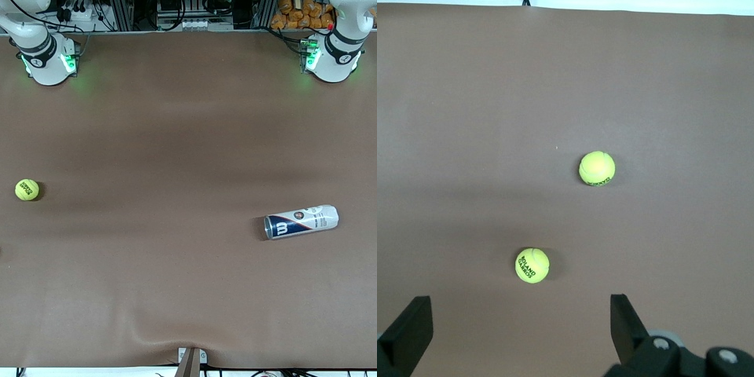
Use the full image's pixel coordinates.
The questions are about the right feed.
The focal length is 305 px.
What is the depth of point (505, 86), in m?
0.62
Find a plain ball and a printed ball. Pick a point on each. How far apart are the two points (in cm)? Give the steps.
Plain ball: pixel (596, 168), depth ≈ 56.6 cm
Printed ball: pixel (533, 265), depth ≈ 58.9 cm
Gap across the image ≈ 22.0 cm
Depth gap = 58.9 - 56.6 = 2.3 cm
Total distance = √(gap across the image² + depth gap²) = √(22.0² + 2.3²) = 22.1 cm
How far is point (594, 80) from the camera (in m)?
0.61
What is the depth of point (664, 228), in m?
0.62
